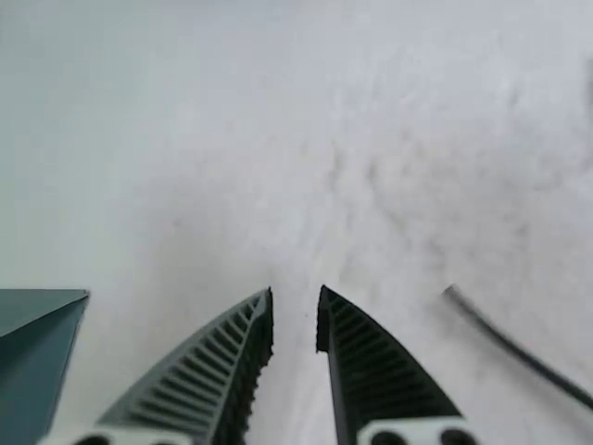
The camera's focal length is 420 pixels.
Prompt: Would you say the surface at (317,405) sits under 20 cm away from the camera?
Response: Yes.

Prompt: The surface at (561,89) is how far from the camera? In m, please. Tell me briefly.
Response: The range from the camera to the surface at (561,89) is 0.180 m.

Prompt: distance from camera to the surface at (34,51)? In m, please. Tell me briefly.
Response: From the viewpoint of this photo, the surface at (34,51) is 0.274 m away.

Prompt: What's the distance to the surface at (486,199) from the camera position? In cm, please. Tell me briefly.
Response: The range from the camera to the surface at (486,199) is 17.4 cm.

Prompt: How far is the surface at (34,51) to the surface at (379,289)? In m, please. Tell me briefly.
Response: The straight-line distance between the surface at (34,51) and the surface at (379,289) is 0.264 m.

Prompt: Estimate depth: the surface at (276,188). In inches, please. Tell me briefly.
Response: Measured from the camera, the surface at (276,188) is 7.8 in away.

